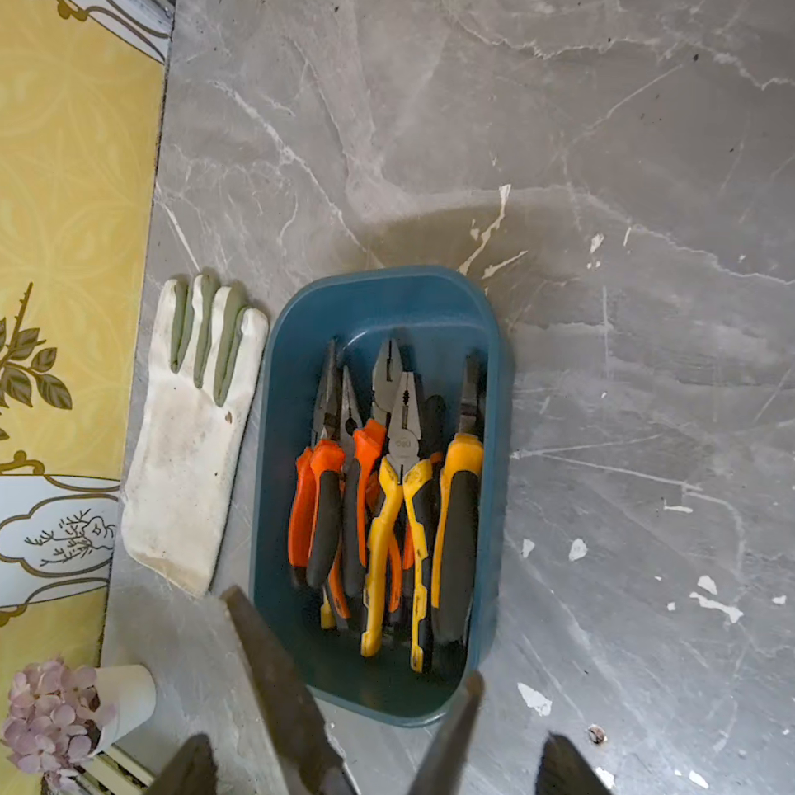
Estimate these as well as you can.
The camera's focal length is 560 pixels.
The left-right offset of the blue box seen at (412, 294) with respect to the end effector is 2.8 cm to the right.
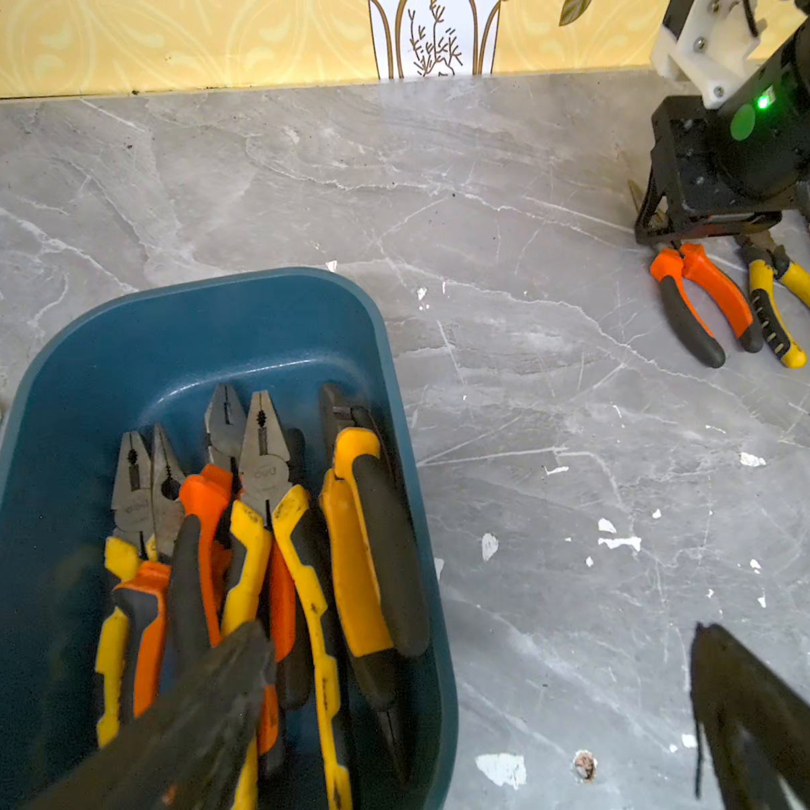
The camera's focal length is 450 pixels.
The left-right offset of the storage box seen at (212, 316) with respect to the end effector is 14.1 cm to the left.
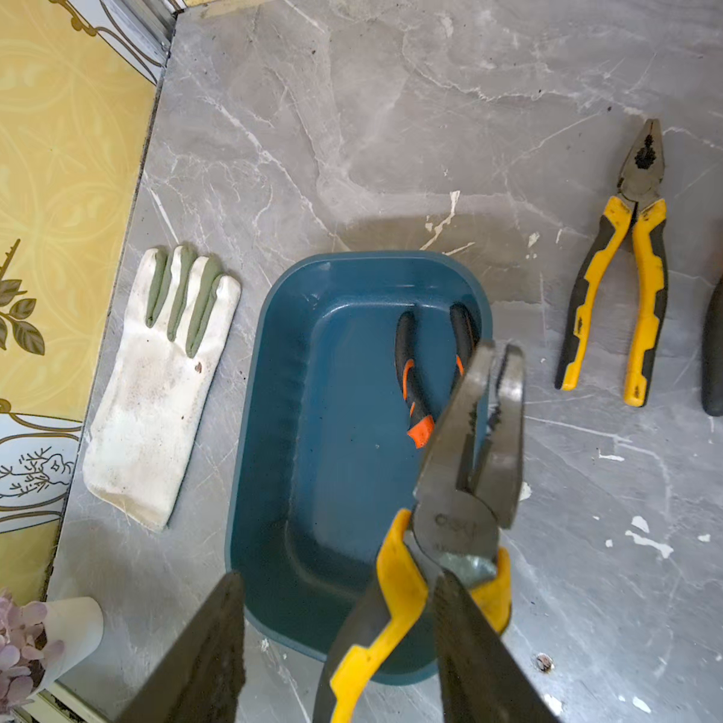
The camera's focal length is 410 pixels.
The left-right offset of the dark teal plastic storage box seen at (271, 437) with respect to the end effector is 4.7 cm to the left.
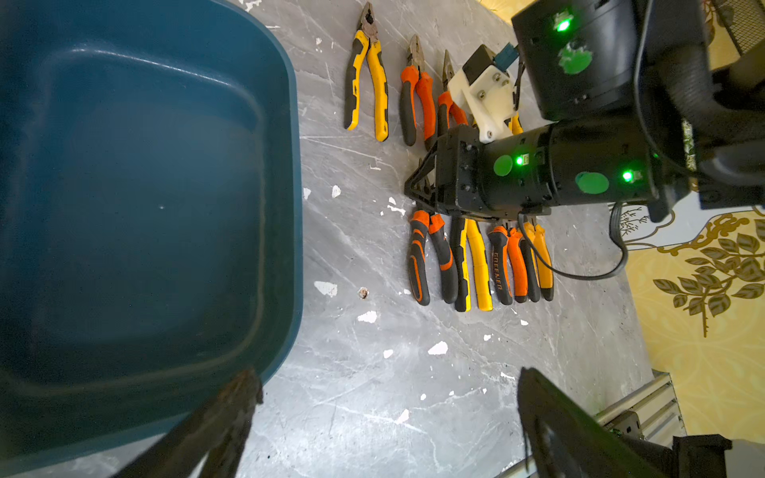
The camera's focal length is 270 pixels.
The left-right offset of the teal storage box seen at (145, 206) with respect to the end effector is 16.7 cm to the left.
